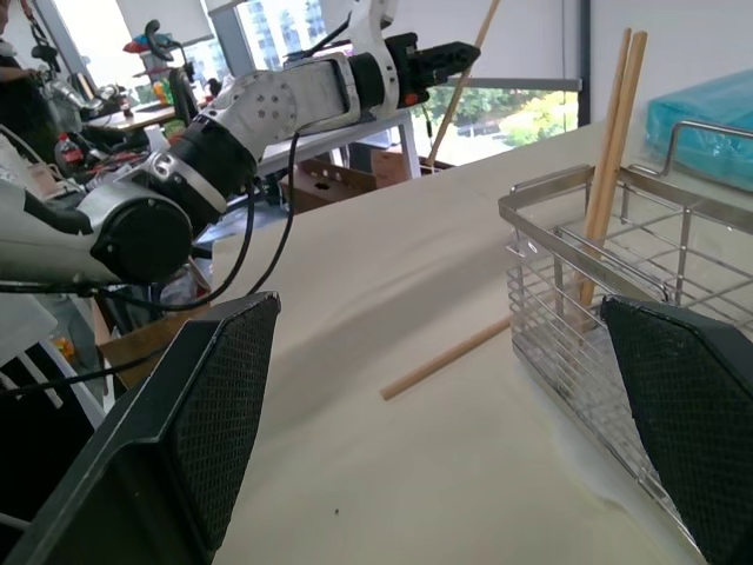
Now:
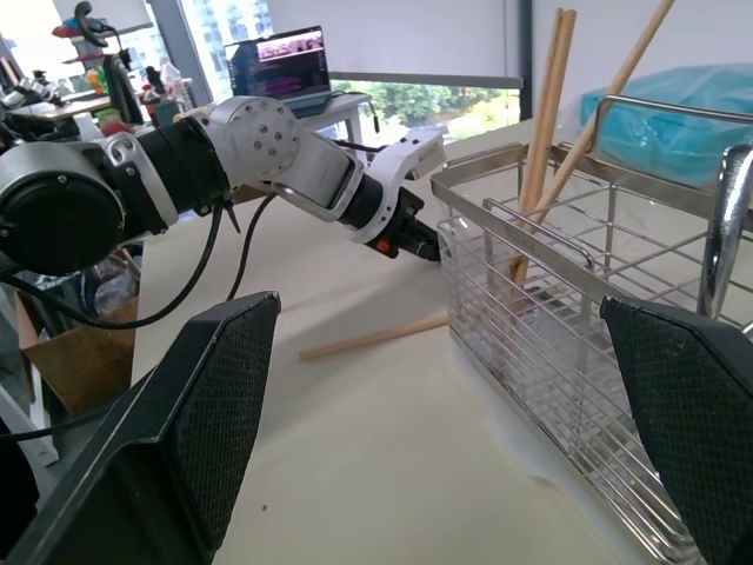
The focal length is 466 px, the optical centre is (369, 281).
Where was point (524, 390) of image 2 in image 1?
[590, 409]
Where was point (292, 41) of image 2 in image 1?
[346, 49]
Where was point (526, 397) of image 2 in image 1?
[592, 417]
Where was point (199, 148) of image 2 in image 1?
moved
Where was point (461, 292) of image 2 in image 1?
[525, 310]
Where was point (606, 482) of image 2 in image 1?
hidden
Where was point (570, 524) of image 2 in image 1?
[639, 548]
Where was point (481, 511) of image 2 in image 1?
[547, 529]
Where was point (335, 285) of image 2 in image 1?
[396, 297]
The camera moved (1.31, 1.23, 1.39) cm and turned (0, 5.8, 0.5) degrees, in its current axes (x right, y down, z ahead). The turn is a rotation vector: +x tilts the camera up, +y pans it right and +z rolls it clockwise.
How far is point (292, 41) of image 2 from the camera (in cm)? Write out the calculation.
Match in image 1: (346, 49)
Lens distortion: small
With the camera's turn undone = (346, 49) rotated by (0, -5.8, -0.5) degrees = (296, 47)
Disparity in y = 47 - 41 = 6 px, too small to triangulate
Depth by eye ≈ 130.7 cm
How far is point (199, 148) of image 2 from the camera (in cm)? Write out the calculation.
Match in image 1: it moved, so can't triangulate
Depth by eye ≈ 30.7 cm
